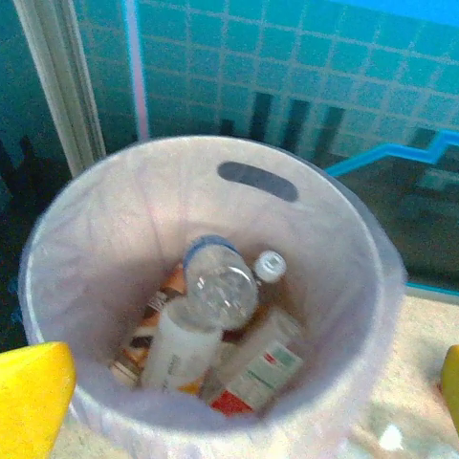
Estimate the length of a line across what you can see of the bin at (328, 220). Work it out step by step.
Actual span ≈ 26.2 cm
Opposite edges: (19, 297), (403, 297)
Apparent span = 403 - 19 = 384 px
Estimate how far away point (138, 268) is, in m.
0.439
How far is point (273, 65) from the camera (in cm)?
40.1
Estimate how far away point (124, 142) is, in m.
0.508
